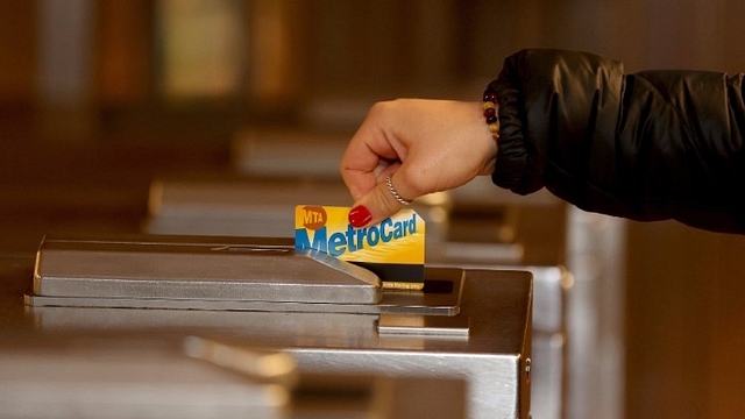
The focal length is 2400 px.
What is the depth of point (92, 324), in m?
1.48
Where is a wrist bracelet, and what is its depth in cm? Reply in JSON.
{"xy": [491, 112], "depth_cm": 166.8}
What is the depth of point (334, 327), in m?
1.47
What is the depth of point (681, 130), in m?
1.72
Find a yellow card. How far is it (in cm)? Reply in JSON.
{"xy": [367, 242], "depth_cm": 155.3}
